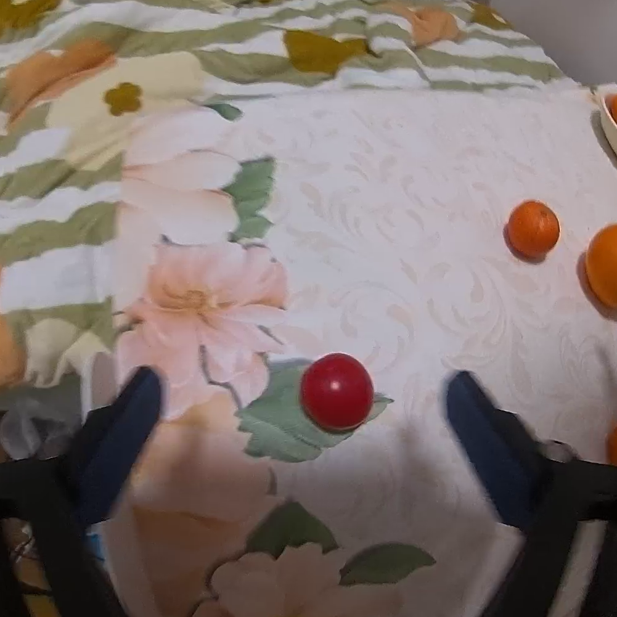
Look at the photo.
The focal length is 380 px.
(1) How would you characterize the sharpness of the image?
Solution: The image is somewhat soft, with little fine detail.
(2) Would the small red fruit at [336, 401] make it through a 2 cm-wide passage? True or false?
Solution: false
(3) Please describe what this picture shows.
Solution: A gripper's two dark jaws are positioned over a flower-patterned surface holding a shiny red ball-like object and several orange fruits, with a striped floral fabric behind.
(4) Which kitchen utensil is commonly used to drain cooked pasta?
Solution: A colander
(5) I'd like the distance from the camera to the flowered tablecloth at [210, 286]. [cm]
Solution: approximately 20 cm
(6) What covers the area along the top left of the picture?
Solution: A green-and-white striped floral fabric
